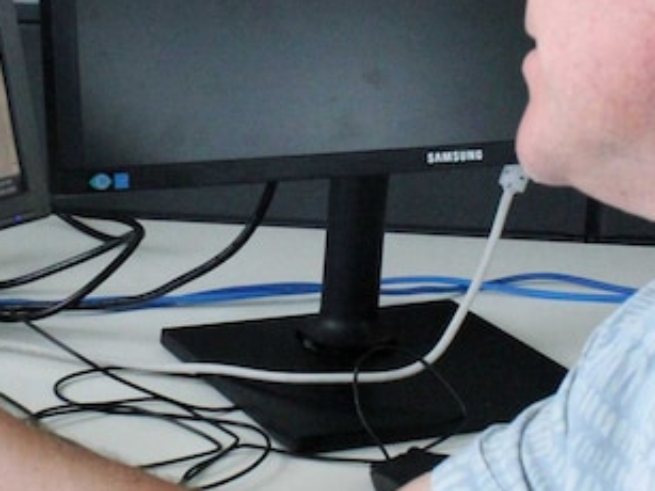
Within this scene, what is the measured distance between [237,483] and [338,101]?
11.9 inches

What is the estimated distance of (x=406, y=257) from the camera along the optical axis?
1.84 metres

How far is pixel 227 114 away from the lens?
1.44m

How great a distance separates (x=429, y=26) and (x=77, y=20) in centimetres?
27

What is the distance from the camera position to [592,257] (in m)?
1.89

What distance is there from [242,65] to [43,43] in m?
0.15

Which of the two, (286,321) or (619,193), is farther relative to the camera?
(286,321)

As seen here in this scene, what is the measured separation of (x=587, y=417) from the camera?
3.52 feet

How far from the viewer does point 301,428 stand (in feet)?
4.71

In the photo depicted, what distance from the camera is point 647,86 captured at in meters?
0.93

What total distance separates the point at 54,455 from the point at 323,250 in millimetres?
637

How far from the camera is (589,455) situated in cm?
106

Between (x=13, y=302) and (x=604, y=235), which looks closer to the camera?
(x=13, y=302)

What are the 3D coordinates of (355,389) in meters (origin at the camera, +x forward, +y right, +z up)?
(1.49, 0.02, -0.11)

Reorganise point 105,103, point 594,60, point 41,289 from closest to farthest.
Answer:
point 594,60 → point 105,103 → point 41,289

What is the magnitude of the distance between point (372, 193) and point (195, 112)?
0.61 feet

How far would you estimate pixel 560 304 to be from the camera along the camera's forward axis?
69.9 inches

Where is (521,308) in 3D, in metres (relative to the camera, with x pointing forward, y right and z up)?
(1.76, 0.17, -0.06)

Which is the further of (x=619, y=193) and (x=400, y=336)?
(x=400, y=336)

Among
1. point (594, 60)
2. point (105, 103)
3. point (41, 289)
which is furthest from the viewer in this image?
point (41, 289)

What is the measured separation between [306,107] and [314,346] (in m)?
0.21

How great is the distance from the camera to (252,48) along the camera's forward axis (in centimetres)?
144

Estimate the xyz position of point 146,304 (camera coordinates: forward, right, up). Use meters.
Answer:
(1.65, -0.15, -0.05)
